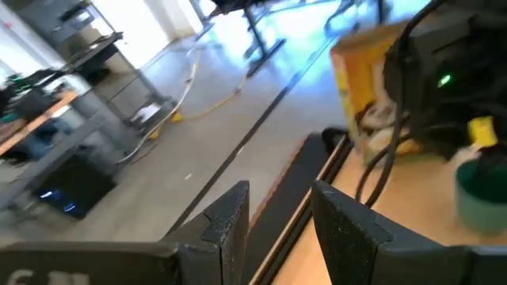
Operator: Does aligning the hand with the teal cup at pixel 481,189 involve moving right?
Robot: Yes.
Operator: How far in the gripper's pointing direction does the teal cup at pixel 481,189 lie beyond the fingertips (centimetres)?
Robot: 19.4 cm.
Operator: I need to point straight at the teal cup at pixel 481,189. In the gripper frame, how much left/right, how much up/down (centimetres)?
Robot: Right by 28.2 cm, then down by 11.1 cm.
